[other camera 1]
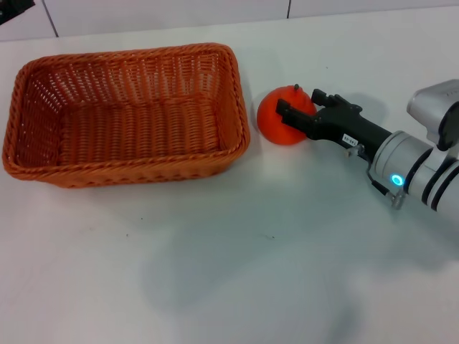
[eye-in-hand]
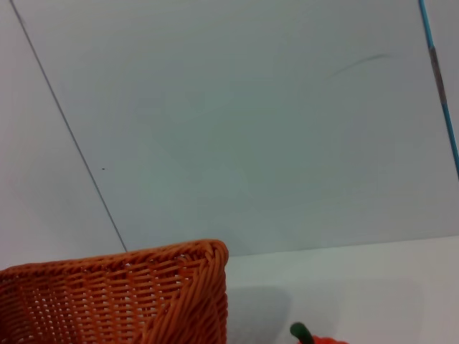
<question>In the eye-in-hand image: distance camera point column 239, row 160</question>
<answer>53.9 cm</answer>
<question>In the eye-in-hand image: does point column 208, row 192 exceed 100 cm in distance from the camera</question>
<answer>no</answer>
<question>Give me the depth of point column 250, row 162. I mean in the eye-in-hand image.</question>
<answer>53.5 cm</answer>
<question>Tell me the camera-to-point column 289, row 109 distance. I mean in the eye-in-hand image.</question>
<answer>48.5 cm</answer>
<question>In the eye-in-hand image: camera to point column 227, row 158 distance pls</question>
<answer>54.3 cm</answer>
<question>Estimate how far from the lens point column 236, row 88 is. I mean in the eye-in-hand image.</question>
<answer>49.4 cm</answer>
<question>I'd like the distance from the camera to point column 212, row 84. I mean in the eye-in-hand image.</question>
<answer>50.2 cm</answer>
